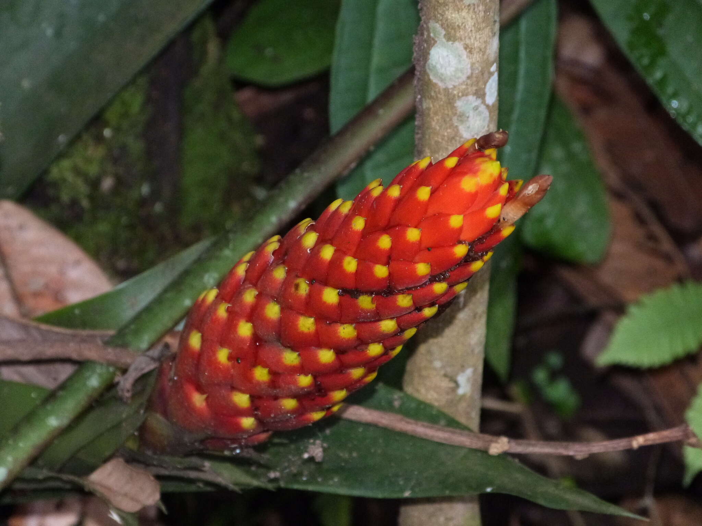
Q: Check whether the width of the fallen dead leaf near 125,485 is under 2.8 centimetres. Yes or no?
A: yes
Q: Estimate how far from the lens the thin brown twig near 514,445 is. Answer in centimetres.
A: 32.6
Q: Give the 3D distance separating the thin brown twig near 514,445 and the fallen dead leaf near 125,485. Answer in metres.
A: 0.113
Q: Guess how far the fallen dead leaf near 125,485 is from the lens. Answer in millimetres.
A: 330
